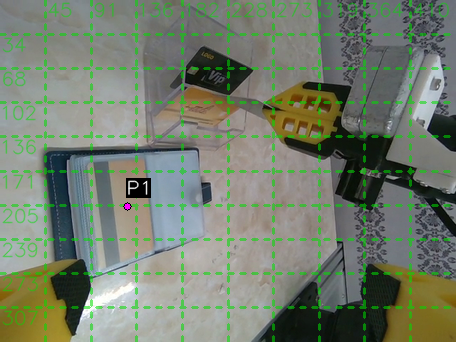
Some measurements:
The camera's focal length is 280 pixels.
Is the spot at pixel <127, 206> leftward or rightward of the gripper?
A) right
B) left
B
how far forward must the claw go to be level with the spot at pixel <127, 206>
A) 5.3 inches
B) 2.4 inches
A
